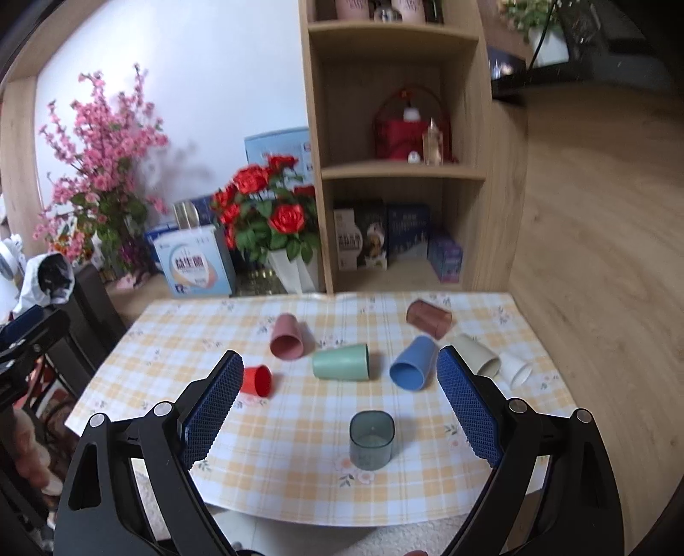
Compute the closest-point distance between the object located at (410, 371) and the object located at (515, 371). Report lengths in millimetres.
135
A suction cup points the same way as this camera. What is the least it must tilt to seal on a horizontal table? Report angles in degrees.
60
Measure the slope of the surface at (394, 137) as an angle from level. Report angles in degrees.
84
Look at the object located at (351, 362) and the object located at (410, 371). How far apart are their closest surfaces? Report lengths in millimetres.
41
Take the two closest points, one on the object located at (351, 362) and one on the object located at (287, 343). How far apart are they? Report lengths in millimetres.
56
